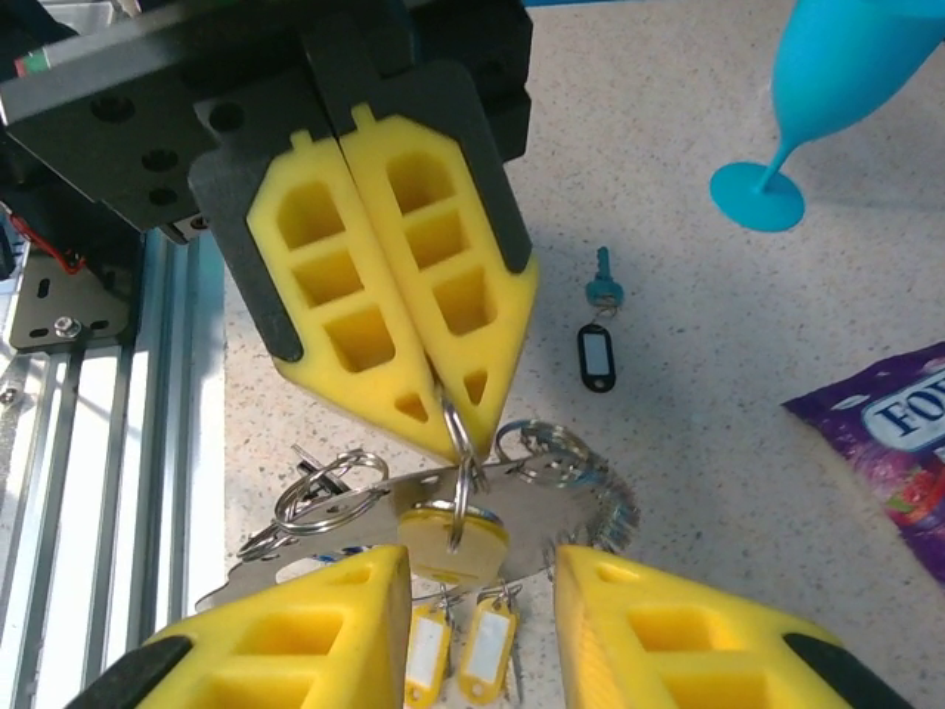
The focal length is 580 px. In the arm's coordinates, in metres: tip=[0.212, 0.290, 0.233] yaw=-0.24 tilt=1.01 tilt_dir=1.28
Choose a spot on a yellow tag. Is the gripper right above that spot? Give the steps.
Yellow tag: at (483, 665)
Going straight down, the gripper lands at: (448, 664)
Gap right in the image ≈ 0.016 m
Gap up in the image ≈ 0.000 m
Image right, in the arm's axes = (cos(yaw), sin(yaw)) = (cos(-0.24), sin(-0.24)) = (0.971, -0.238)
Image up, in the arm's axes = (-sin(yaw), cos(yaw)) = (0.238, 0.971)
Move = gap right * image right + gap up * image up = 0.016 * (0.971, -0.238) + 0.000 * (0.238, 0.971) = (0.016, -0.004) m
New position = tip + move = (0.212, 0.290) + (0.016, -0.004) = (0.228, 0.286) m
Distance to move = sqrt(0.016^2 + (-0.004)^2) = 0.016 m
Lined up (within 0.02 m)? 0.016 < 0.02, so yes
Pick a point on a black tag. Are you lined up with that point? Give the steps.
Black tag: at (595, 350)
Going straight down, the gripper lands at: (448, 664)
Gap right in the image ≈ 0.092 m
Gap up in the image ≈ 0.181 m
Image right, in the arm's axes = (cos(yaw), sin(yaw)) = (cos(-0.24), sin(-0.24)) = (0.971, -0.238)
Image up, in the arm's axes = (-sin(yaw), cos(yaw)) = (0.238, 0.971)
Move = gap right * image right + gap up * image up = 0.092 * (0.971, -0.238) + 0.181 * (0.238, 0.971) = (0.132, 0.154) m
New position = tip + move = (0.212, 0.290) + (0.132, 0.154) = (0.344, 0.444) m
Distance to move = sqrt(0.132^2 + 0.154^2) = 0.203 m
Lined up (within 0.02 m)? 0.203 >= 0.02, so no
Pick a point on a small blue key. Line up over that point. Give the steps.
Small blue key: at (606, 294)
Going straight down, the gripper lands at: (448, 664)
Gap right in the image ≈ 0.103 m
Gap up in the image ≈ 0.226 m
Image right, in the arm's axes = (cos(yaw), sin(yaw)) = (cos(-0.24), sin(-0.24)) = (0.971, -0.238)
Image up, in the arm's axes = (-sin(yaw), cos(yaw)) = (0.238, 0.971)
Move = gap right * image right + gap up * image up = 0.103 * (0.971, -0.238) + 0.226 * (0.238, 0.971) = (0.154, 0.195) m
New position = tip + move = (0.212, 0.290) + (0.154, 0.195) = (0.366, 0.485) m
Distance to move = sqrt(0.154^2 + 0.195^2) = 0.248 m
Lined up before the move (within 0.02 m)? 0.248 >= 0.02, so no
